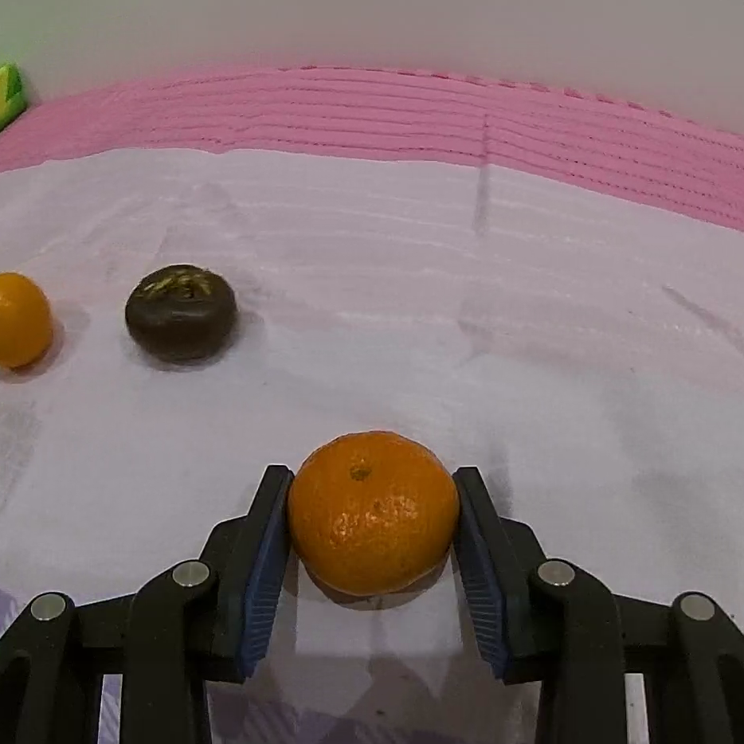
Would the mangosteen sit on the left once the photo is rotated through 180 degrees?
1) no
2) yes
1)

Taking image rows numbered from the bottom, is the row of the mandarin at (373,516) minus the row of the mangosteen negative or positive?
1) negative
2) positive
1)

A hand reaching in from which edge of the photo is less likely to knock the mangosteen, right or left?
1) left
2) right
2)

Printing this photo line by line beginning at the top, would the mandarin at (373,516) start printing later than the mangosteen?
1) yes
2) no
1)

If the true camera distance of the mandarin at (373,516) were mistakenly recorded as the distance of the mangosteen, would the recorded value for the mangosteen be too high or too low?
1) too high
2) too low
2)

